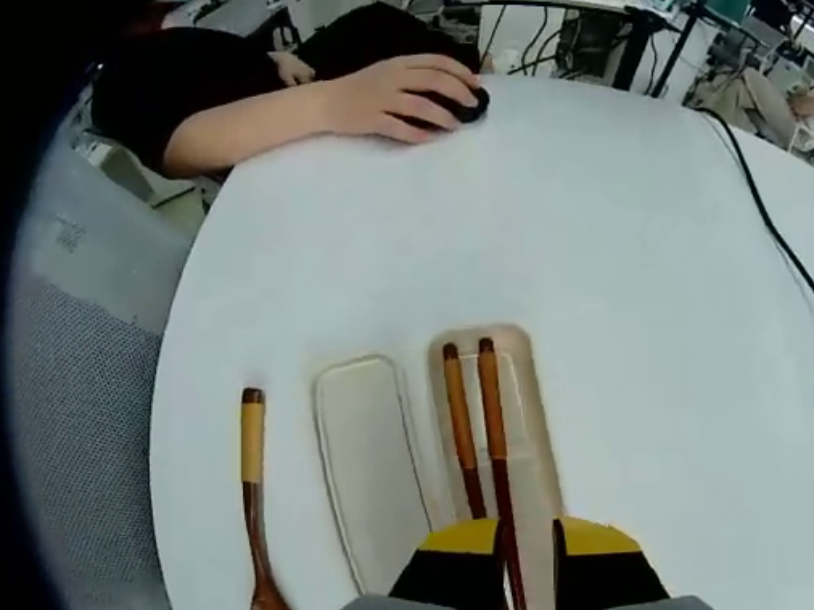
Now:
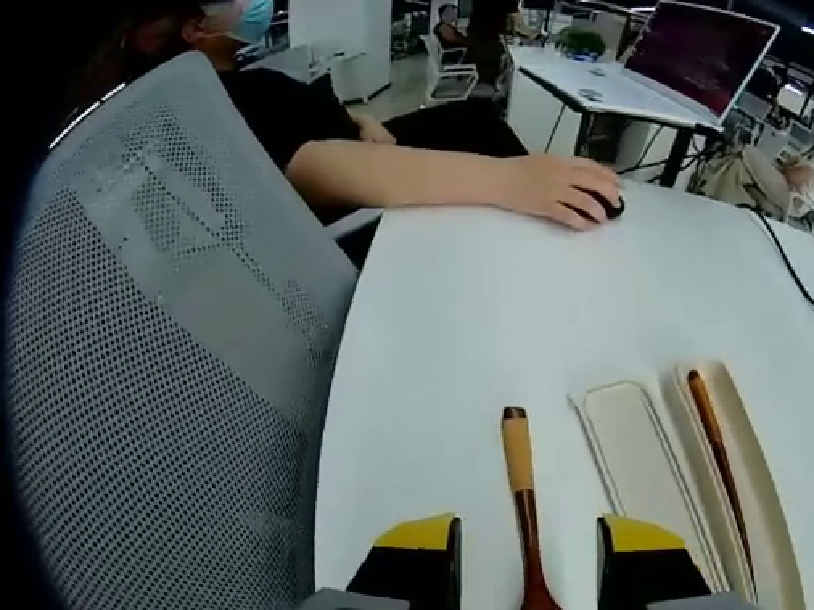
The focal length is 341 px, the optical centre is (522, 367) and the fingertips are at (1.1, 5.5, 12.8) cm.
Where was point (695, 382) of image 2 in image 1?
[486, 354]
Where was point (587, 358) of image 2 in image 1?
[342, 322]
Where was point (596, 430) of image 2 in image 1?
[326, 418]
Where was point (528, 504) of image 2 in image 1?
[254, 497]
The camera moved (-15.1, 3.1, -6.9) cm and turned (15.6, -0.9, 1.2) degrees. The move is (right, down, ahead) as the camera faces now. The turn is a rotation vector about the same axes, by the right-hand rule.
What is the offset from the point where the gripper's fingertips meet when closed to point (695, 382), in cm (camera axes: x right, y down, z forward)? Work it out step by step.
In image 1: (486, 354)
Lens distortion: too large to triangulate
Estimated depth ≈ 23.6 cm
Right of the camera ≈ 13.2 cm
Down from the camera ≈ 1.1 cm
From the fingertips = (right, down, depth) − fingertips = (13.2, 1.1, 23.6) − (1.1, 5.5, 12.8) = (12.1, -4.4, 10.8) cm
Between the fingers? no
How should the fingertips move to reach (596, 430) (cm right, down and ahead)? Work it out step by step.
In image 1: (326, 418)
Lens distortion: too large to triangulate
Estimated depth ≈ 21.7 cm
Right of the camera = (x − centre x) × depth / focal length = (596 − 522) × 21.7 / 341 = 4.7 cm
Down from the camera = (y − centre y) × depth / focal length = (430 − 367) × 21.7 / 341 = 4.0 cm
From the fingertips = (right, down, depth) − fingertips = (4.7, 4.0, 21.7) − (1.1, 5.5, 12.8) = (3.6, -1.5, 8.9) cm
Between the fingers? no
